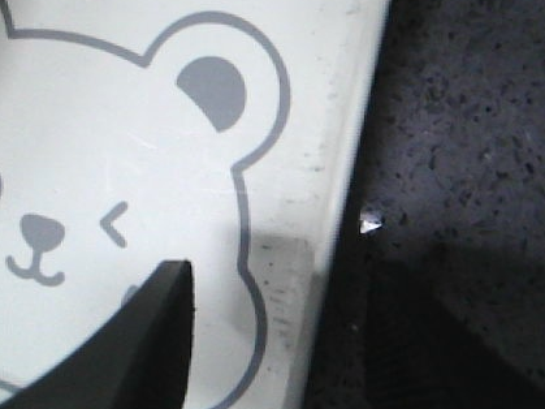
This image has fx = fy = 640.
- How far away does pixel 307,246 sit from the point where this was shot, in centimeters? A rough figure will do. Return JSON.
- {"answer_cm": 14}
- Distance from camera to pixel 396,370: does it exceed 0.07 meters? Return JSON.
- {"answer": true}
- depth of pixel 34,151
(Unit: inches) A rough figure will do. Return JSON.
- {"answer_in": 6}
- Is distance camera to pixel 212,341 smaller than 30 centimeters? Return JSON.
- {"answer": true}
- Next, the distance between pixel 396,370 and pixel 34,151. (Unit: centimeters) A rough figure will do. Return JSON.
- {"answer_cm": 10}
